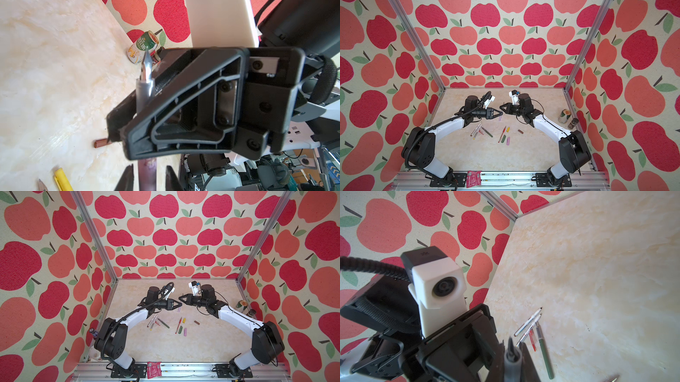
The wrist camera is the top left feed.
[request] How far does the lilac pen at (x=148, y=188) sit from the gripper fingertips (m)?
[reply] 0.011 metres
